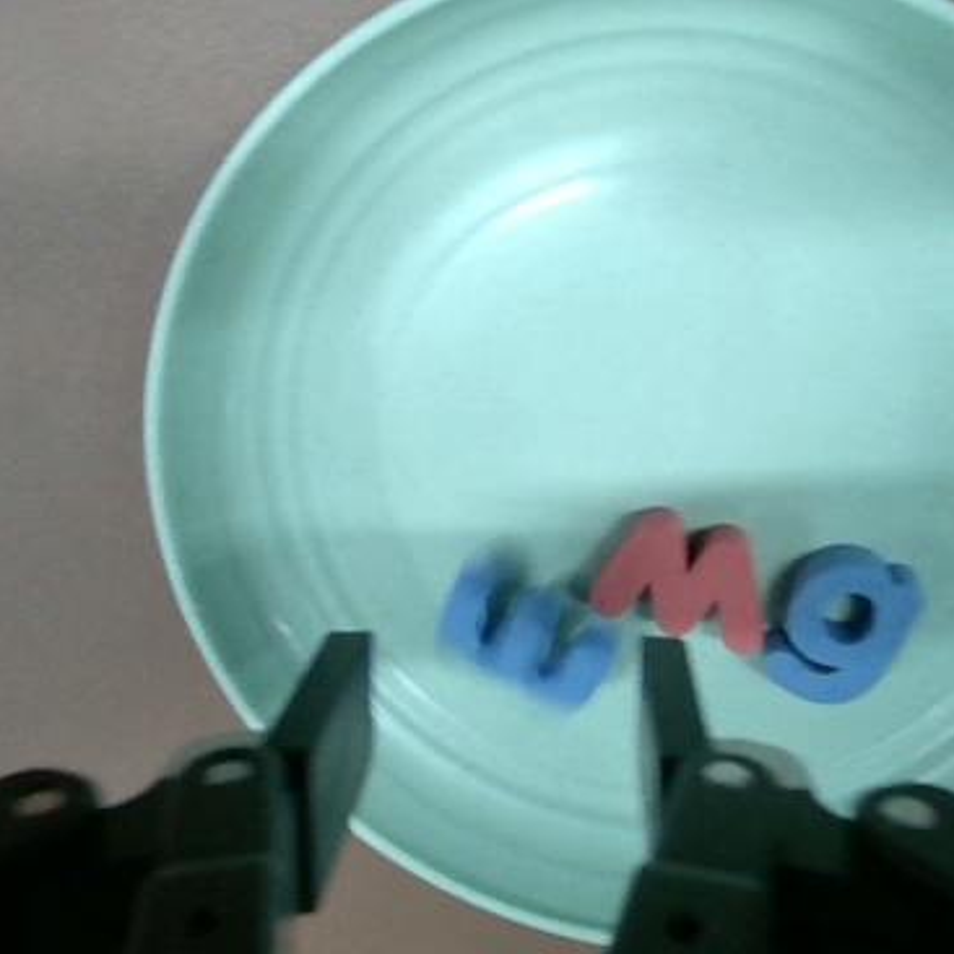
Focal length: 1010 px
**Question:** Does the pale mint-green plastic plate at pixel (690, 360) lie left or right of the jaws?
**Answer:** right

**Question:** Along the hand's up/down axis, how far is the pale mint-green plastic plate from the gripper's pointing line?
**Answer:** 55 millimeters up

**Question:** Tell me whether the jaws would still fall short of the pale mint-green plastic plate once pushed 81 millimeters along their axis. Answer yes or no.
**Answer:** no

